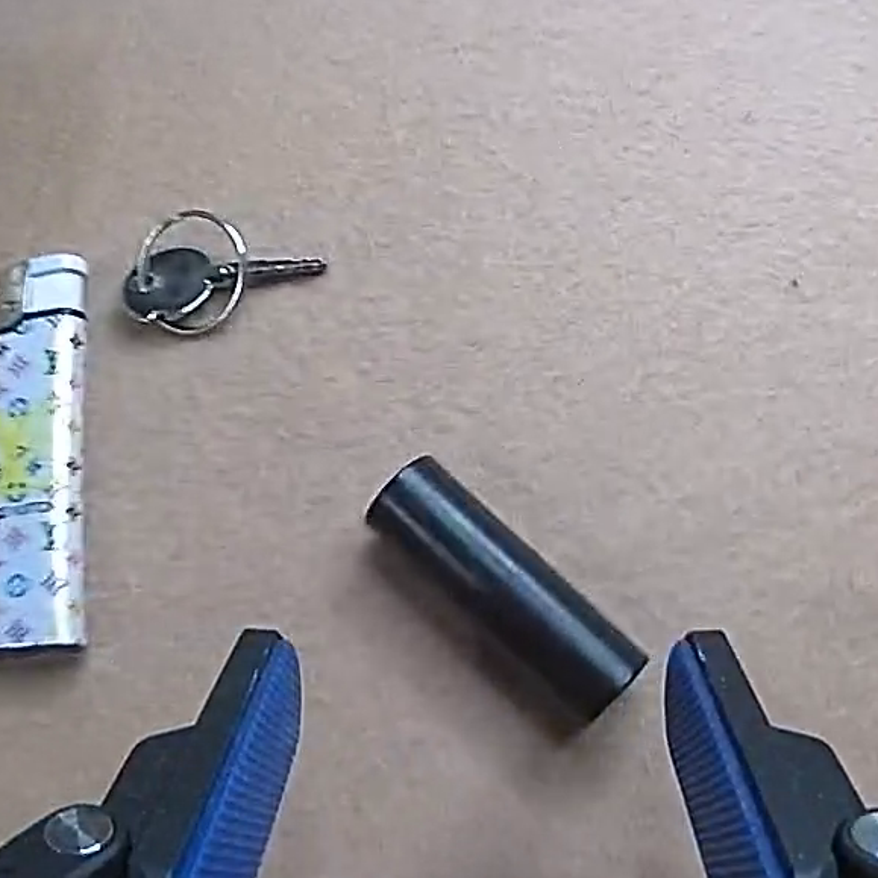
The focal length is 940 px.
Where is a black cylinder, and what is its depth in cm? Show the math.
Pixel: (507, 593)
Edge pixels: (390, 481), (624, 693)
Size in the image = √((624 - 390)² + (693 - 481)²) = 316 px
True size ≈ 5.1 cm
Distance from the camera = focal length · true size / size in the image = 940 · 5.1 / 316 = 15.2 cm
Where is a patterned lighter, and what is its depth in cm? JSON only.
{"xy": [34, 452], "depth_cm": 16.6}
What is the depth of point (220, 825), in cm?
8.1
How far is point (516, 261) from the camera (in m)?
0.181
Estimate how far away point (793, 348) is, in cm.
17.1
